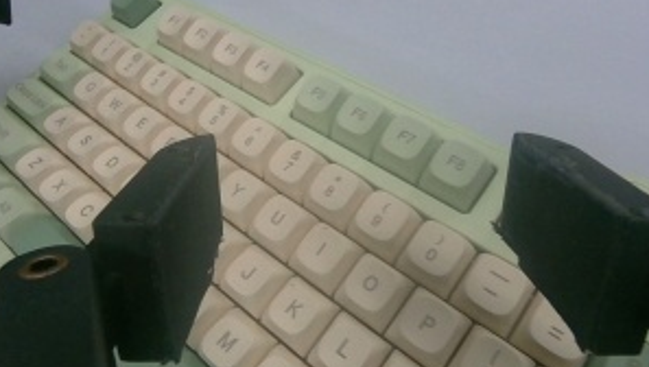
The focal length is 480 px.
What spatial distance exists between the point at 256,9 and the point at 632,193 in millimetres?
237

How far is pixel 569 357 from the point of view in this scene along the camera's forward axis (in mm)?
118

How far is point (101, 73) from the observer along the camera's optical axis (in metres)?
0.215

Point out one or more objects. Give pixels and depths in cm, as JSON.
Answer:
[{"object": "keyboard", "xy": [304, 237], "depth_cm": 15.0}]

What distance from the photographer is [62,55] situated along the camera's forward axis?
0.718ft

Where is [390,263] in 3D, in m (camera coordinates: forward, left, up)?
(0.144, -0.020, -0.024)

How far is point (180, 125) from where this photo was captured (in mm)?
191

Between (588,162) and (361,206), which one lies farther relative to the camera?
(361,206)

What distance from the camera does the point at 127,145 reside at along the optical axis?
0.633ft

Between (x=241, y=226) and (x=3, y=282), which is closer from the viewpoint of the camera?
(x=3, y=282)

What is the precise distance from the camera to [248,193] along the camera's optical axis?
0.533ft

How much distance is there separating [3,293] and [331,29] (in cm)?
21.6

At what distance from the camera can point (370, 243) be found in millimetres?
146

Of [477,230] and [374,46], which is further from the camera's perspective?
[374,46]

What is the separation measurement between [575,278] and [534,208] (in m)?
0.015

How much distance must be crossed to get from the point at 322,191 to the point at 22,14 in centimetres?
26.8

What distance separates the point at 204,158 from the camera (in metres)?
0.090

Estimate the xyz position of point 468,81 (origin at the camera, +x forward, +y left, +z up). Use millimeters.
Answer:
(217, -66, 47)
